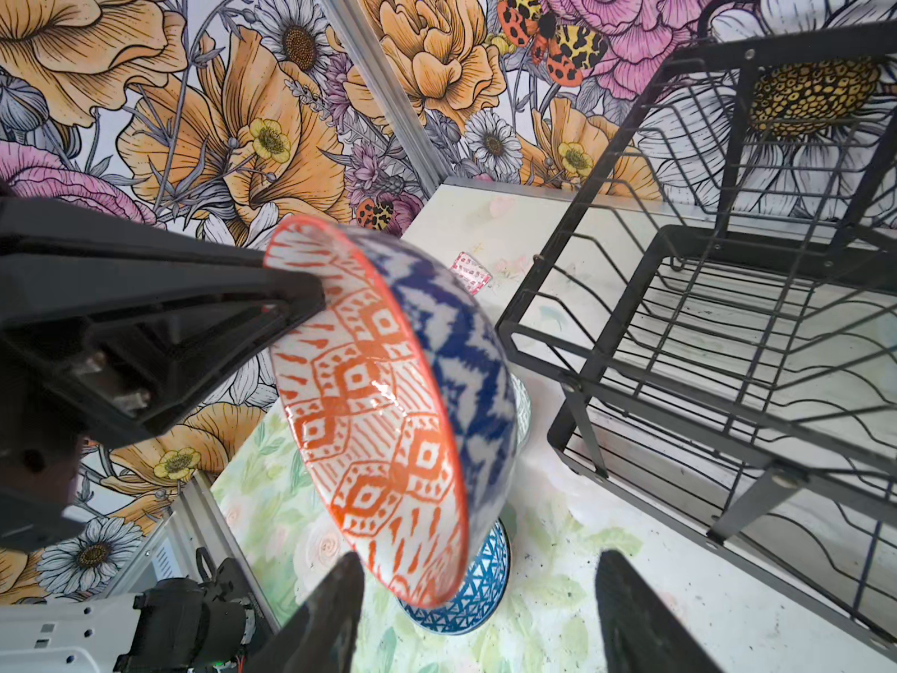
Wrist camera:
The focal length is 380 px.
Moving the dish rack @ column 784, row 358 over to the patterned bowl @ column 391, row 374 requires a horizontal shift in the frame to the left.
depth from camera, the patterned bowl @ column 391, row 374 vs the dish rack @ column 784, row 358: closer
